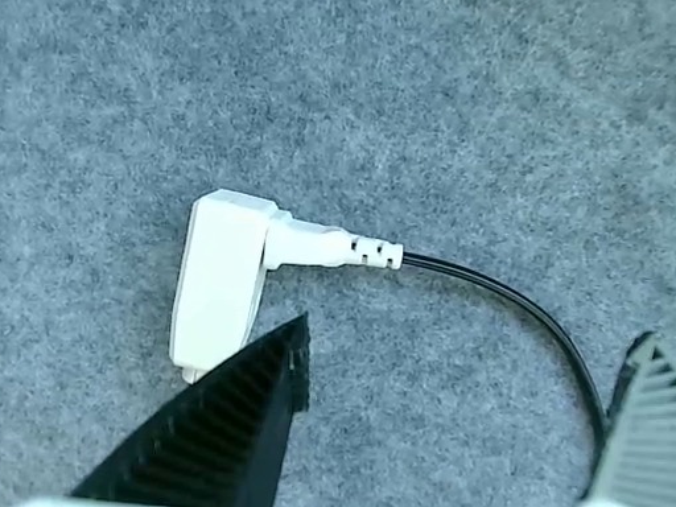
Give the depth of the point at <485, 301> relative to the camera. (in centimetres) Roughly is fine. 18
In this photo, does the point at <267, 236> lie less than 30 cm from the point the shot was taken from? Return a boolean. true
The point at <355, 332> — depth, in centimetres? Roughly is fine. 18
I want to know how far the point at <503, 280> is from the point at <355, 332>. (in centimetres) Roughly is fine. 5
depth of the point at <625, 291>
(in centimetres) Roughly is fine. 17
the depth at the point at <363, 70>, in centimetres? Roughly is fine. 17
